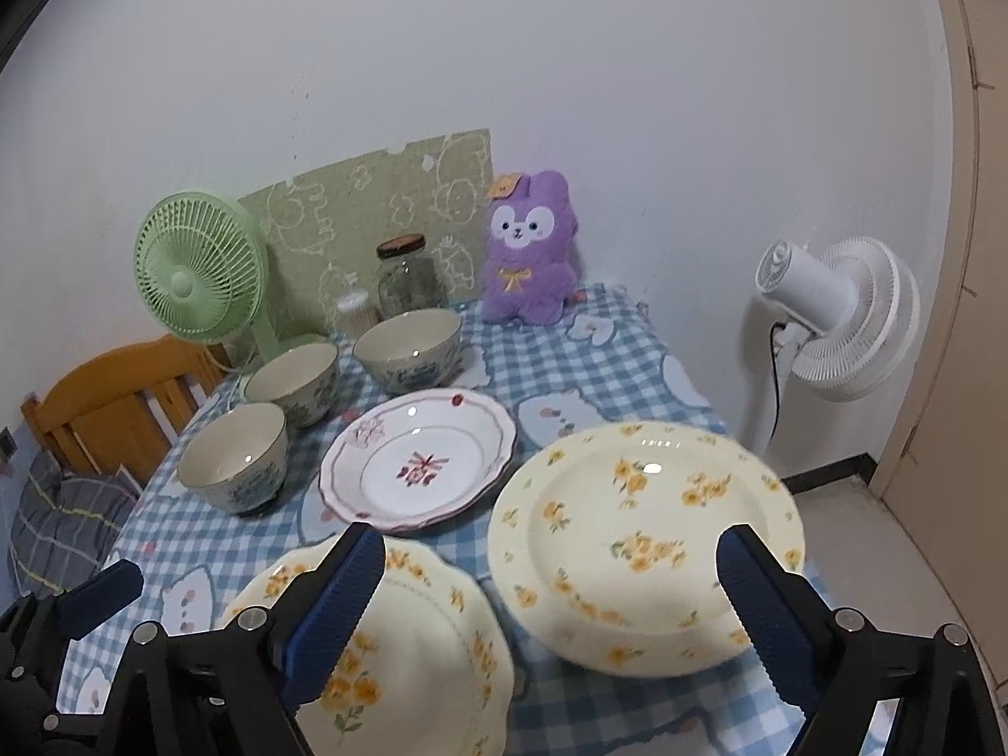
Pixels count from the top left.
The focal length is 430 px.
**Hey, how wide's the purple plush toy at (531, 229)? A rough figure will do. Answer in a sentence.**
The breadth of the purple plush toy at (531, 229) is about 5 in.

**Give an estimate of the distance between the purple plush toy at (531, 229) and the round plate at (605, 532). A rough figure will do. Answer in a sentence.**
The distance of the purple plush toy at (531, 229) from the round plate at (605, 532) is about 16 in.

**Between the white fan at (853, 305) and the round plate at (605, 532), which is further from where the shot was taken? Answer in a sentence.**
Checking the round plate at (605, 532) against the white fan at (853, 305), the farther from the camera turns out to be the white fan.

